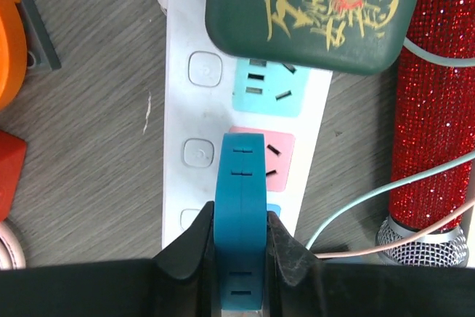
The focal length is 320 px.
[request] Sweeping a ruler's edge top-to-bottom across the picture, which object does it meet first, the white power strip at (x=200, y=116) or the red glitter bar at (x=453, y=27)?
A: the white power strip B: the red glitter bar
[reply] B: the red glitter bar
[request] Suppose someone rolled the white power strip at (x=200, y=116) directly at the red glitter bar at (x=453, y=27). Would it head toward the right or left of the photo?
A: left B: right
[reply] B: right
